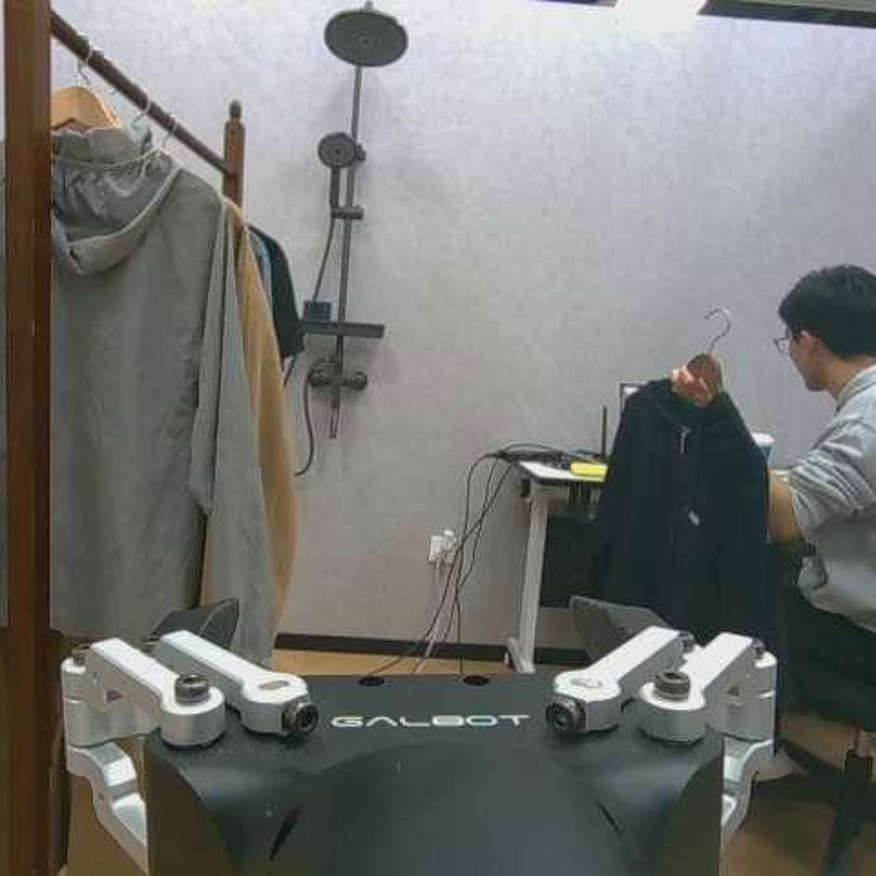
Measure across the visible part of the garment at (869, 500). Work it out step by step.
Actual size ≈ 51.1 cm
Edge pixels: (869, 369), (869, 628)
Size in pixels = 628 - 369 = 259 px
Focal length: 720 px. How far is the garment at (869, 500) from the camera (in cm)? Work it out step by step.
Depth = focal length × actual size / size in pixels = 720 × 51.1 / 259 = 142.1 cm
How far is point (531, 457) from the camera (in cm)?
216.2
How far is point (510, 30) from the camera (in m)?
2.250
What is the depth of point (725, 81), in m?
2.281
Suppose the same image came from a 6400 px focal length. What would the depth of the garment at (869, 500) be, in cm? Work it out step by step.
Depth = focal length × actual size / size in pixels = 6400 × 51.1 / 259 = 1262.7 cm
